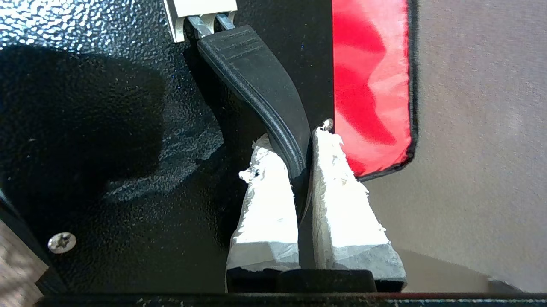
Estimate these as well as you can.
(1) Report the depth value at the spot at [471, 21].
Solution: 24.4 cm
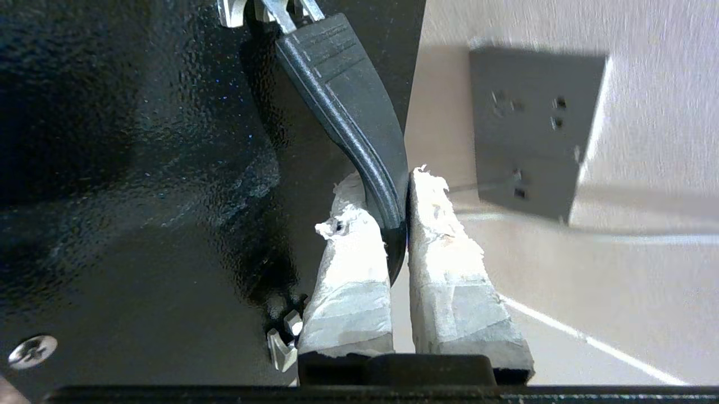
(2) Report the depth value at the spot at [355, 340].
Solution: 7.5 cm
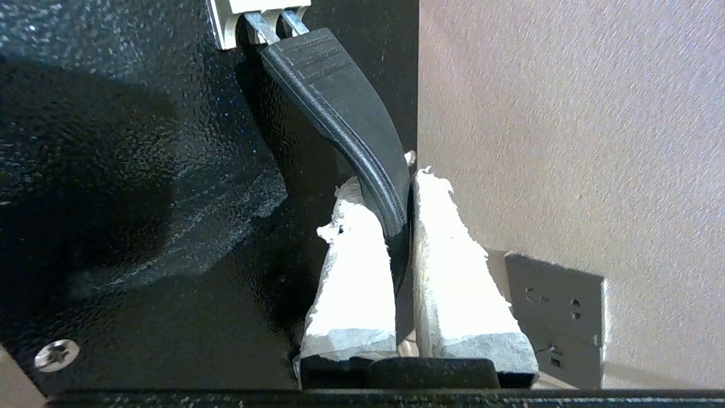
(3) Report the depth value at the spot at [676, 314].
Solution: 29.8 cm
